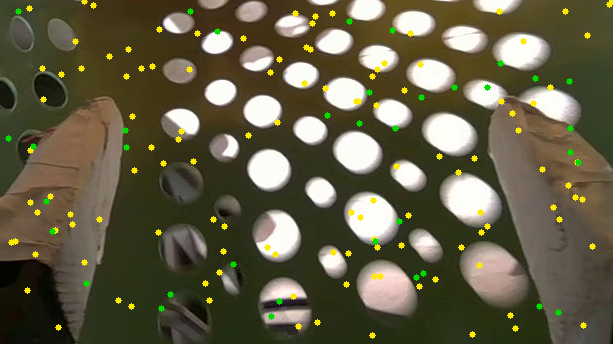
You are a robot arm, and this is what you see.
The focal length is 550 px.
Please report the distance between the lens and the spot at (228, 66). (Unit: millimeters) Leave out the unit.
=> 270
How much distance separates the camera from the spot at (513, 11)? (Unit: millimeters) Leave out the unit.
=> 257
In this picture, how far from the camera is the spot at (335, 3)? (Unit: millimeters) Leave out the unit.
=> 278
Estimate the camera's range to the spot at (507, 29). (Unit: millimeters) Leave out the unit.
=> 255
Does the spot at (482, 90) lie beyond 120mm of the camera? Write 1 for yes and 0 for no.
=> 1
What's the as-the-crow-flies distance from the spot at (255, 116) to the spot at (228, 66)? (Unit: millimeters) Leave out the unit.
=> 33
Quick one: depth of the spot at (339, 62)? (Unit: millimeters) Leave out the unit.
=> 264
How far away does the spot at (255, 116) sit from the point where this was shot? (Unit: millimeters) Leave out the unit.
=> 256
